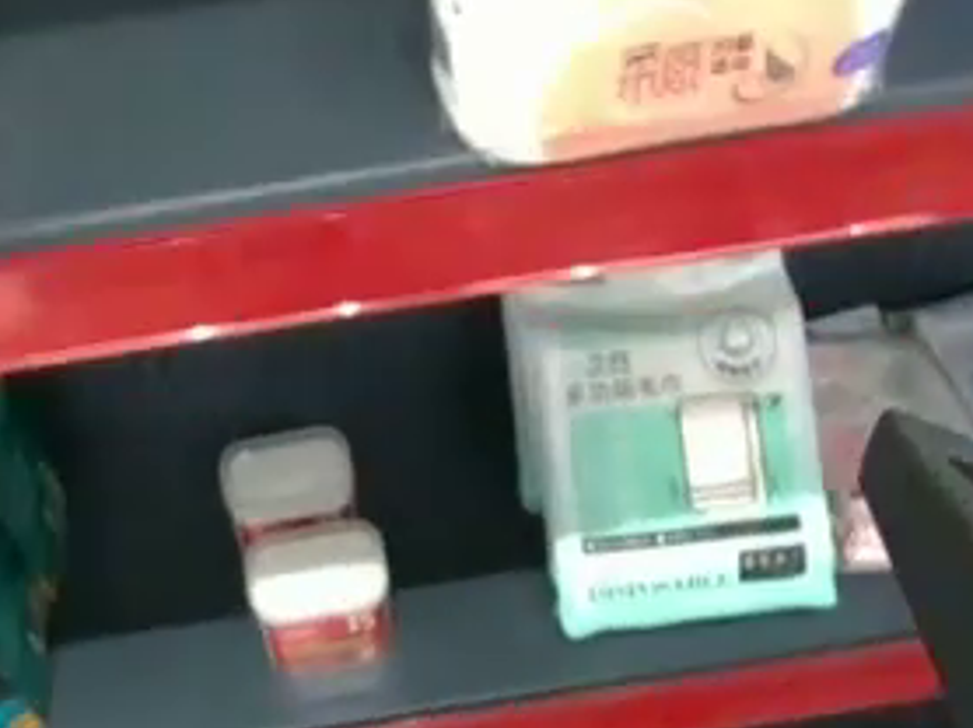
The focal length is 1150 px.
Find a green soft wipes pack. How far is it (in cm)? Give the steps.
Location: (670, 442)
Opposite edges: (533, 465), (814, 427)
Apparent span = √((814 - 533)² + (465 - 427)²) = 284 px
Real span ≈ 17.7 cm
Depth = focal length · real span / apparent span = 1150 · 17.7 / 284 = 71.7 cm
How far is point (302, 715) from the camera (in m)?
0.696
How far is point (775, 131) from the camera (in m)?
0.391
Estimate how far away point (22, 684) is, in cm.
67.8
